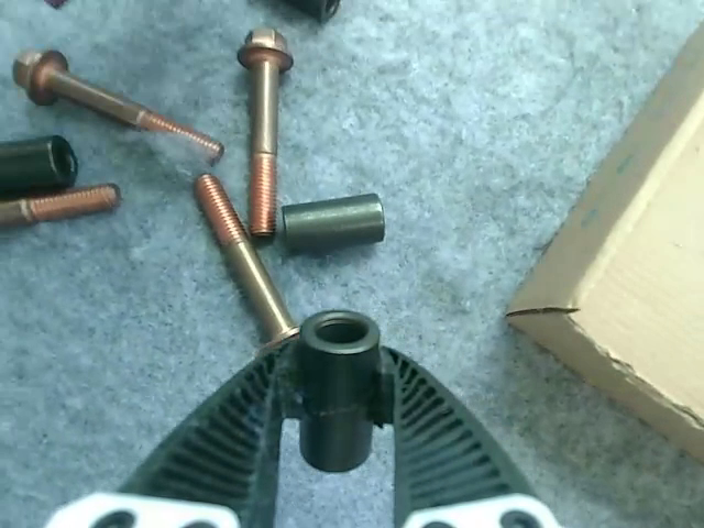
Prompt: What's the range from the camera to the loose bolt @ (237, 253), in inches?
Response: 6.8

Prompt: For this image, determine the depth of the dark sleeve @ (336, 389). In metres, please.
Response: 0.107

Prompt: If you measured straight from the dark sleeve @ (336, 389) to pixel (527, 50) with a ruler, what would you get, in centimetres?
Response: 16.3

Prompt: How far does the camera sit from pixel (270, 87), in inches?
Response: 7.1

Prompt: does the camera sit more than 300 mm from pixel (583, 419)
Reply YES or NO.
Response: NO

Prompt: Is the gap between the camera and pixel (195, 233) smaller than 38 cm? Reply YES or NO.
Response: YES

